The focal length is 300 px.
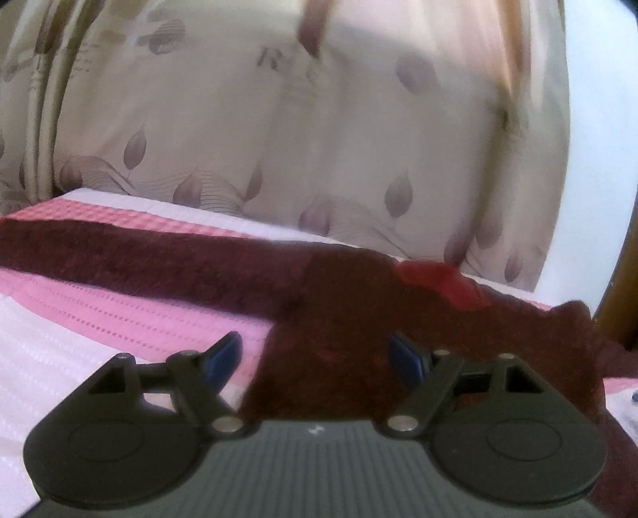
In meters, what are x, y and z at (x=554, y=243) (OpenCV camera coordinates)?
(0.525, -0.056, 0.511)

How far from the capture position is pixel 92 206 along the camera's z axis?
391 millimetres

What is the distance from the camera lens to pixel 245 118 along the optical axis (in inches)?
17.07

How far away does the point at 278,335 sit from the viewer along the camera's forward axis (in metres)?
0.231

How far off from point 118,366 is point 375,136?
474mm

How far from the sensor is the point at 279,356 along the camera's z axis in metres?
0.209

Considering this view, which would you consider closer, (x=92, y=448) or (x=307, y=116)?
(x=92, y=448)

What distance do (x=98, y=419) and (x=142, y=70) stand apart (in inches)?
22.65

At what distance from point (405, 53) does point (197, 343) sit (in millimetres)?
506

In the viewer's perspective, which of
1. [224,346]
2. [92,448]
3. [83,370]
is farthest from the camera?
[83,370]

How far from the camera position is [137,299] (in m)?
0.231

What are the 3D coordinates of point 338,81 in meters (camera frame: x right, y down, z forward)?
(0.031, -0.300, 0.409)

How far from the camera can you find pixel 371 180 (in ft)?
1.575

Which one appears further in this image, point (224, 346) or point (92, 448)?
point (224, 346)

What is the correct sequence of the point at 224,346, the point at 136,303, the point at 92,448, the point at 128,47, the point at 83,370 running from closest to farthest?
the point at 92,448, the point at 224,346, the point at 83,370, the point at 136,303, the point at 128,47

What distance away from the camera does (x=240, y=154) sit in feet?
1.506

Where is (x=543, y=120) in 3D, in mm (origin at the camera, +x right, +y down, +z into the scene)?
(439, -290, 404)

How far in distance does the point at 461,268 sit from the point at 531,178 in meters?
0.235

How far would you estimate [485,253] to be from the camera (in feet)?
1.671

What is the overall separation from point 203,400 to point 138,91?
0.566 metres

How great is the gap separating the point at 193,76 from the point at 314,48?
0.677ft

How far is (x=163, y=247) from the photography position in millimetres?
274

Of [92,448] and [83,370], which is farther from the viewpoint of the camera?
[83,370]
